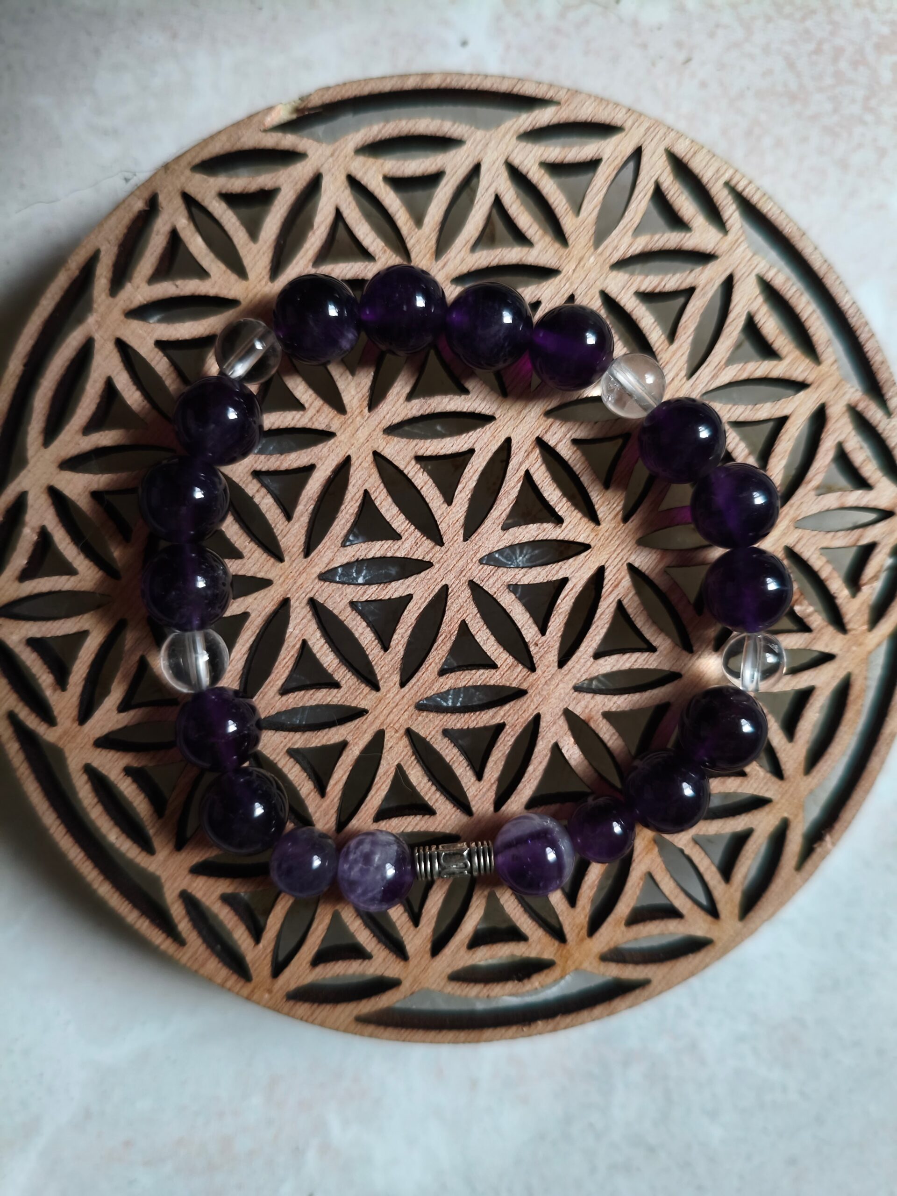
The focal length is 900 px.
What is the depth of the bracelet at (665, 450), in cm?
9.2
